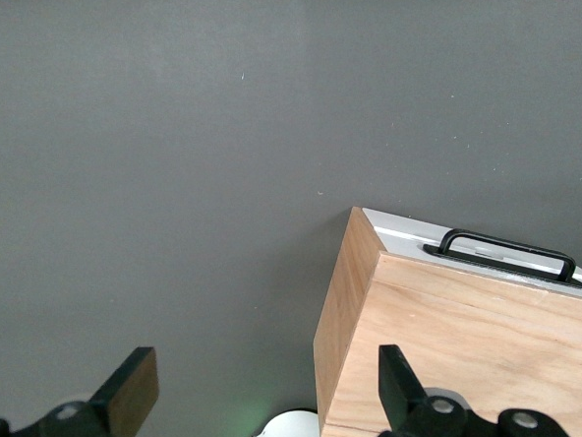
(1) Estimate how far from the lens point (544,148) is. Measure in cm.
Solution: Approx. 57.1cm
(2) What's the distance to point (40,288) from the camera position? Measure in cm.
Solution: Approx. 64.3cm
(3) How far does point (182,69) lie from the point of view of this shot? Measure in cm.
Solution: Approx. 54.9cm
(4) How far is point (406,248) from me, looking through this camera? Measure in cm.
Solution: Approx. 43.6cm
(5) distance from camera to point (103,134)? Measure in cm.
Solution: Approx. 57.4cm
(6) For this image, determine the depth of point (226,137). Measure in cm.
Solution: Approx. 57.3cm
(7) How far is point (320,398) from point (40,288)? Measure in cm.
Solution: Approx. 49.9cm
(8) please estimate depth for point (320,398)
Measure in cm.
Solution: Approx. 51.3cm
